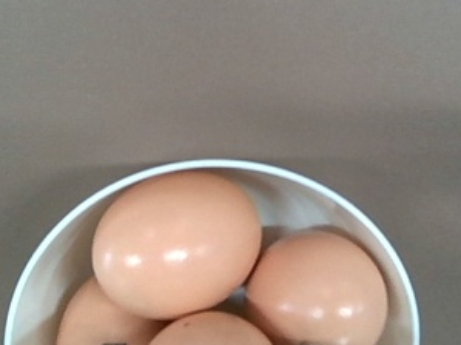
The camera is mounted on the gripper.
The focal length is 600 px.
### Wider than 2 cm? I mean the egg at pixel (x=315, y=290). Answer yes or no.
Yes

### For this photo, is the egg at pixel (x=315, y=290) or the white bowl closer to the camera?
The egg

